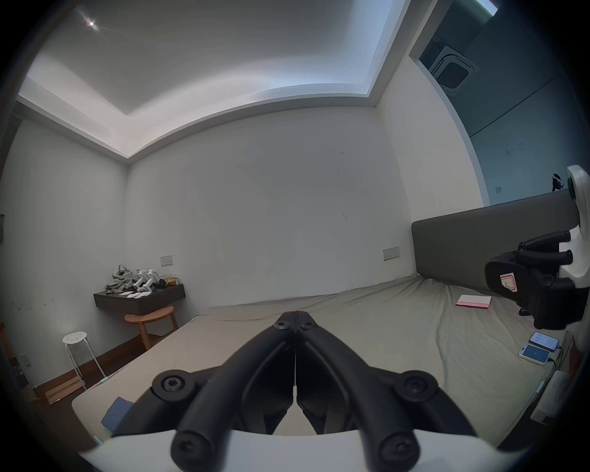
- Give me the depth of the spot at (314, 234). Tell me briefly.
- From the viewpoint of this photo, the spot at (314, 234) is 4.8 ft away.
- Give me the depth of the spot at (231, 259). Tell me briefly.
- From the viewpoint of this photo, the spot at (231, 259) is 4.9 ft away.
- Give me the depth of the spot at (332, 211). Tell me briefly.
- From the viewpoint of this photo, the spot at (332, 211) is 4.9 ft away.
- Give me the depth of the spot at (401, 213). Tell me briefly.
- From the viewpoint of this photo, the spot at (401, 213) is 4.8 ft away.
